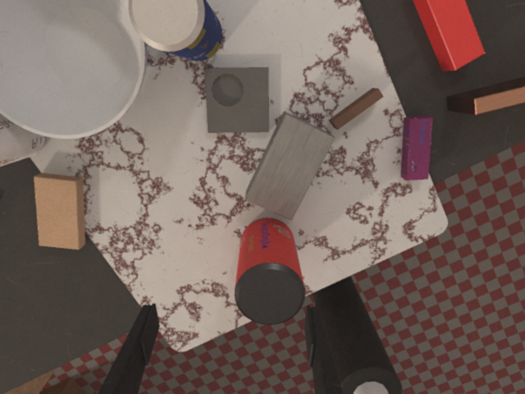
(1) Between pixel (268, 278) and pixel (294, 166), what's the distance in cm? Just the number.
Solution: 12
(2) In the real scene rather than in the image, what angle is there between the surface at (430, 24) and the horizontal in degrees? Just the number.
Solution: 90
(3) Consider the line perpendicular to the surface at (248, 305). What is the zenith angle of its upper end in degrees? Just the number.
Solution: 0
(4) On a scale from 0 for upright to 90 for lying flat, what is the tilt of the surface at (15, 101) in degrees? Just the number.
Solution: 22
